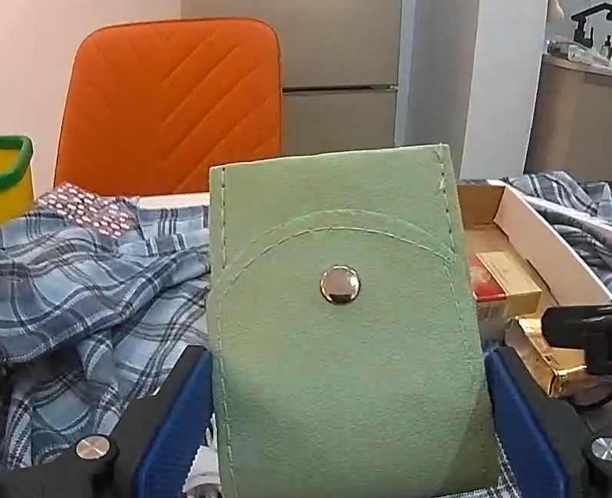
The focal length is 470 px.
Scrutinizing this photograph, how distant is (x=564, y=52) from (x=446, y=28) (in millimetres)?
382

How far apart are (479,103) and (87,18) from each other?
1.29 meters

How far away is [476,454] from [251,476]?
0.182 ft

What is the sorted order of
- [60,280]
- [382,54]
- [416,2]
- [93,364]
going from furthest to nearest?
[416,2]
[382,54]
[60,280]
[93,364]

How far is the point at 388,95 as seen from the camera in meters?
1.12

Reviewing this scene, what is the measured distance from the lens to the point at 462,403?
10.6cm

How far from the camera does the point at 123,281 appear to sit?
328 millimetres

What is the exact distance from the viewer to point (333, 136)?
114.8cm

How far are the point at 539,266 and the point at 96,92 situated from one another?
0.65 metres

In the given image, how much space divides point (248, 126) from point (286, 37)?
0.49m

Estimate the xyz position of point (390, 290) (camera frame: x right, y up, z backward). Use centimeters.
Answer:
(2.1, -1.0, -11.5)

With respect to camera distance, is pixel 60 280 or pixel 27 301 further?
pixel 60 280

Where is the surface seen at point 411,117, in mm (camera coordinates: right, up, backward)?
(385, 484, -1661)

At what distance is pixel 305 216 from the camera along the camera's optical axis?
12.3cm

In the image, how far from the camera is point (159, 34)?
2.040ft

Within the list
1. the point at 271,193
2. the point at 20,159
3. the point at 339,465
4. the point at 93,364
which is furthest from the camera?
the point at 20,159

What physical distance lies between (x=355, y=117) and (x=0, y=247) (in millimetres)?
951

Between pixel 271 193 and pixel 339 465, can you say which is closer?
pixel 339 465

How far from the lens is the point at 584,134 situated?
1.34m

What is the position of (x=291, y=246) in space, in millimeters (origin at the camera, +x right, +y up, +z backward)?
(-4, 1, -121)

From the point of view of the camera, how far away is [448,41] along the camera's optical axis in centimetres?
131.1

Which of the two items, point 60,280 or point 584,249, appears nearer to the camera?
point 60,280

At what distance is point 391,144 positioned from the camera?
1190 mm
